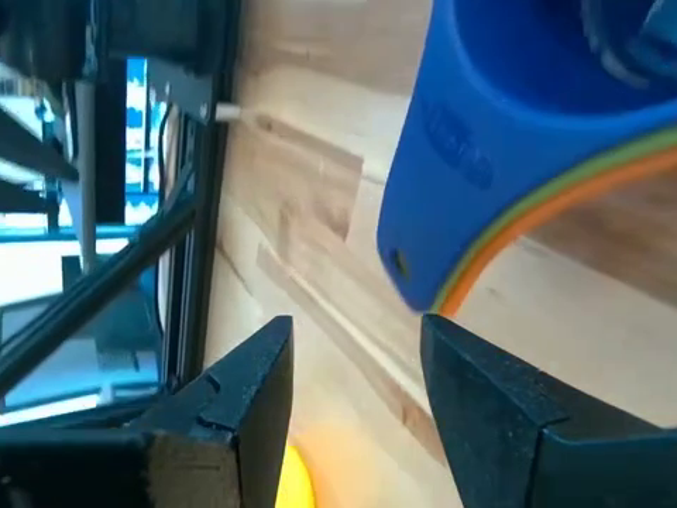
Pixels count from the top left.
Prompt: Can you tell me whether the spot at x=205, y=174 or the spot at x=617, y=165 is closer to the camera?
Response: the spot at x=617, y=165

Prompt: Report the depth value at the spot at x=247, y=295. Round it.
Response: 0.35 metres

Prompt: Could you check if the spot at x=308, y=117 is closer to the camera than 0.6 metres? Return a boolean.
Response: true

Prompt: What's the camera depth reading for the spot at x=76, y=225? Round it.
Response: 0.72 metres

